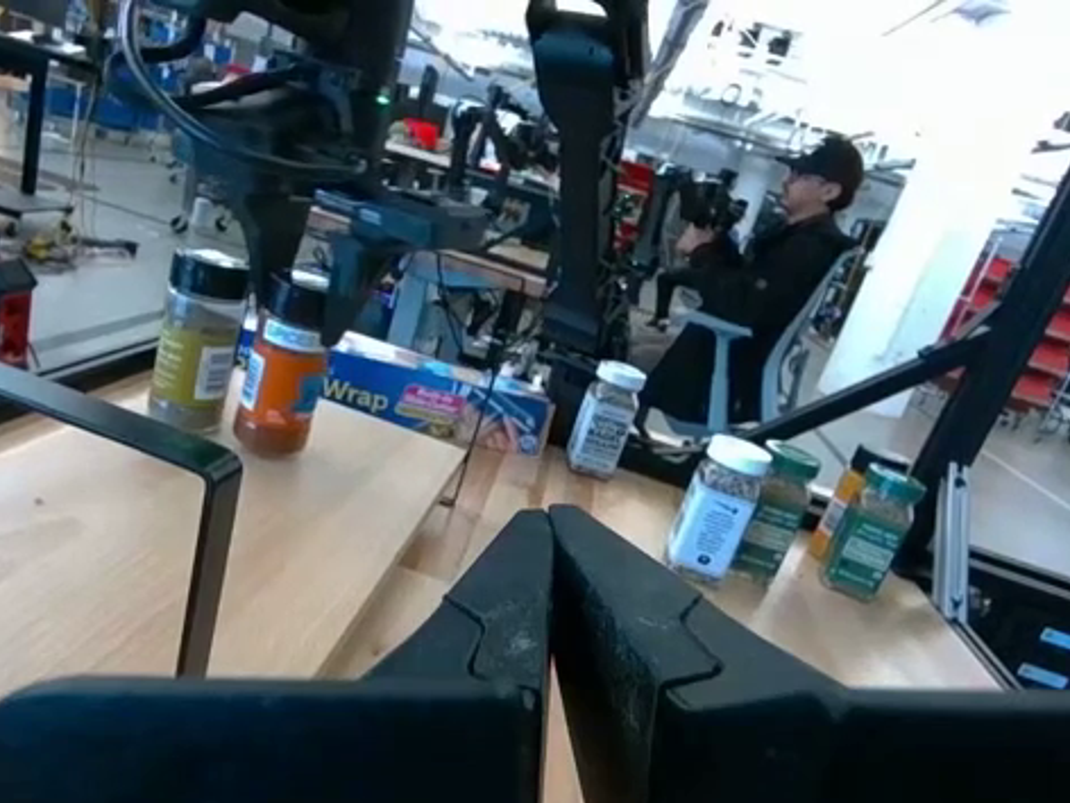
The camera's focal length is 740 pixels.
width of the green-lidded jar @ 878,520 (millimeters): 49
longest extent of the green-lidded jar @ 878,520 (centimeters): 11
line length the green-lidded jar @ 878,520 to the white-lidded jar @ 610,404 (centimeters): 24
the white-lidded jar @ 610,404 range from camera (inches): 27
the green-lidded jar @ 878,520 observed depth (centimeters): 61
